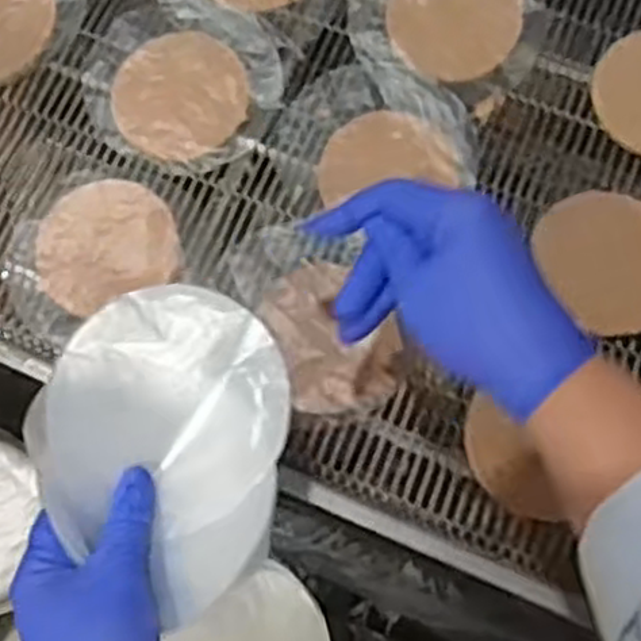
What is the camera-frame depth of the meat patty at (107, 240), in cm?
58.7
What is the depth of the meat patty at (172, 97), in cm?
61.5
